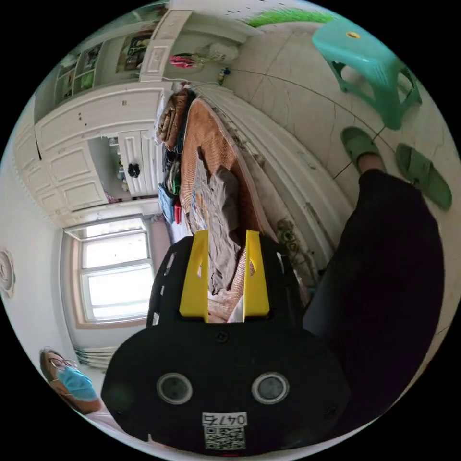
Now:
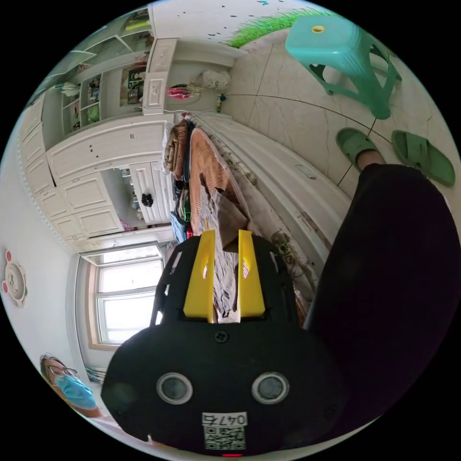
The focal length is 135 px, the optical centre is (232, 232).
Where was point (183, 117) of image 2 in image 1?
[182, 86]
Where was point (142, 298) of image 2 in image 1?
[126, 273]
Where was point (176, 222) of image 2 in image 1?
[164, 195]
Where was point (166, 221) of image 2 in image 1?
[153, 193]
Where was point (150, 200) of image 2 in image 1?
[136, 170]
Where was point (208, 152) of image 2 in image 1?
[210, 125]
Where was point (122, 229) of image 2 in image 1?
[106, 201]
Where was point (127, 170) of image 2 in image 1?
[116, 138]
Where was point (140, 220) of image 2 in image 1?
[125, 191]
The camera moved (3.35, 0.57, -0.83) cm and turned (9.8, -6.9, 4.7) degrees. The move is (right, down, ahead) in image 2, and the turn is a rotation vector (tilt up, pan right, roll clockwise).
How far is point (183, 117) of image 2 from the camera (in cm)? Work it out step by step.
Same point in image 1: (182, 86)
Lens distortion: too large to triangulate
Depth by eye ≈ 94.6 cm
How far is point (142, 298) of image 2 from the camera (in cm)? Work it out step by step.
Same point in image 1: (126, 273)
Lens distortion: too large to triangulate
Depth by eye ≈ 207.8 cm
